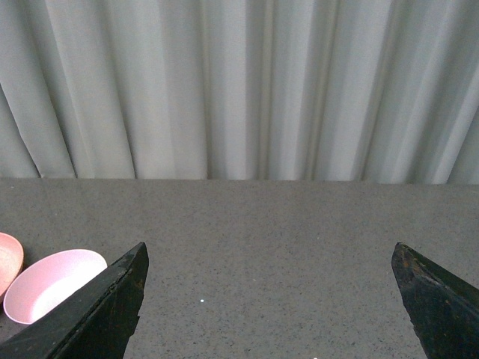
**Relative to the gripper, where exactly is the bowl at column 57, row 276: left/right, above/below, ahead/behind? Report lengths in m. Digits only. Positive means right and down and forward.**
[-0.28, 0.26, 0.23]

